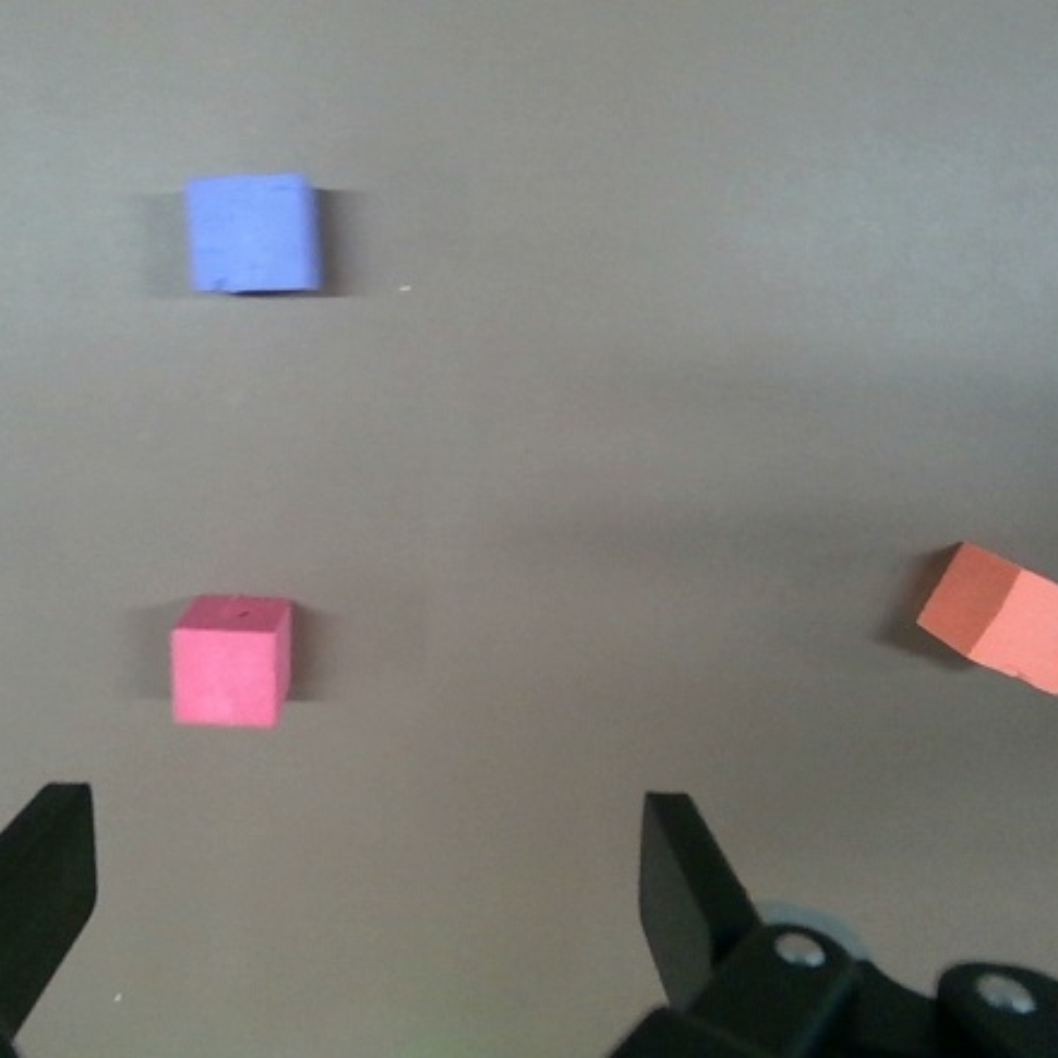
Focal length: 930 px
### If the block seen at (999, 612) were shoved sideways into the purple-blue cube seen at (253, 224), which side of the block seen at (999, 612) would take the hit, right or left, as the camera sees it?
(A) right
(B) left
B

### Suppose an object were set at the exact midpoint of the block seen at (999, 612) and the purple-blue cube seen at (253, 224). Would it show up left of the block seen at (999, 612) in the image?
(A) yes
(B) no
A

